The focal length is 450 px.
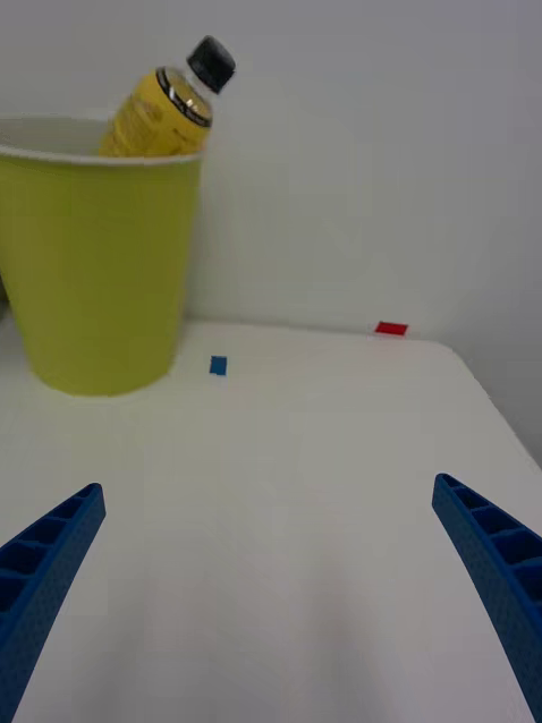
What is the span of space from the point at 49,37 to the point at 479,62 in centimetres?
41.3

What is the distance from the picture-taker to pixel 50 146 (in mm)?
441

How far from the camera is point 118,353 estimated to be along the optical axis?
425 millimetres

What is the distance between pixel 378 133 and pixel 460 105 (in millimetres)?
88

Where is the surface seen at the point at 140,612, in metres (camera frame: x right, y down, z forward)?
(-0.084, 0.161, 0.282)

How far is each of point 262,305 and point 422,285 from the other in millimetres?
215

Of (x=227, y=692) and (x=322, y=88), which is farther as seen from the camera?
(x=322, y=88)

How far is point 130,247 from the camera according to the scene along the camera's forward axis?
0.36 metres

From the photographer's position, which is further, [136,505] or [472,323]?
[472,323]

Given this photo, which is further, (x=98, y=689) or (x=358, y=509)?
(x=358, y=509)

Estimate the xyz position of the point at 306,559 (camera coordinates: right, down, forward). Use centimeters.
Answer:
(2.7, 14.7, 32.9)

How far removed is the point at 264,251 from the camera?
551mm

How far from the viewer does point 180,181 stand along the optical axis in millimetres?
362

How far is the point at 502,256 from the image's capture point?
0.57 m

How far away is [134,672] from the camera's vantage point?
0.832 ft

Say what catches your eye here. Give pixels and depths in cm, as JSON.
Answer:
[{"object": "slim yellow bottle", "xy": [158, 108], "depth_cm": 32.5}, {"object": "light green bin", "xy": [99, 271], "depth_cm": 36.6}]

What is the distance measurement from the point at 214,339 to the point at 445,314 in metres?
0.32

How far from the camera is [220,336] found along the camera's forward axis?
1.891 ft
